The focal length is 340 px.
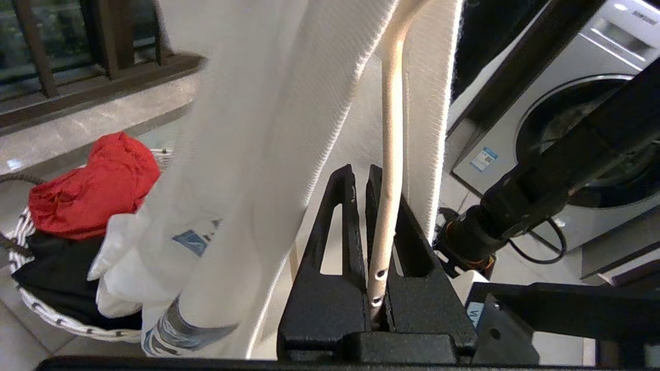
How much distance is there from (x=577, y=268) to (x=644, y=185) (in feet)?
1.572

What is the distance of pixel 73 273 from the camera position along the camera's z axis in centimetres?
50.9

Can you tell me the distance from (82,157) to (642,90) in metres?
0.963

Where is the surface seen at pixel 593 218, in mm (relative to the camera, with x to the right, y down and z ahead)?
(1098, 122, 1383)

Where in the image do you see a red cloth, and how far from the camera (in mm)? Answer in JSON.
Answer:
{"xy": [92, 181], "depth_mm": 567}

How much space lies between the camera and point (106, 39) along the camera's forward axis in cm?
72.1

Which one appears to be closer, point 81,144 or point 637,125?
point 637,125

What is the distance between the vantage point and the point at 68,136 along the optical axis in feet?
2.363

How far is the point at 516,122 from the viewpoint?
1.353 meters

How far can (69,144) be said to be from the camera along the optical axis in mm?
710

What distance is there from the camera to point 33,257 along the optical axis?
51.9cm

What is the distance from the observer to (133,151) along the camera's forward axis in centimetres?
61.7

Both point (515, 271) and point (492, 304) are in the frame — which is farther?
point (515, 271)

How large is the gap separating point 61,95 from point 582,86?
5.011 feet

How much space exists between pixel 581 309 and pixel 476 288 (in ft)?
0.232

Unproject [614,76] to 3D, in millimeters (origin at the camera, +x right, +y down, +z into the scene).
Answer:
(938, -373, 1096)

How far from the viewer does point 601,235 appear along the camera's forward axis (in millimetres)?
1449

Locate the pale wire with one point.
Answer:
(386, 169)

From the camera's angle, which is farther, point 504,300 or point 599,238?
point 599,238
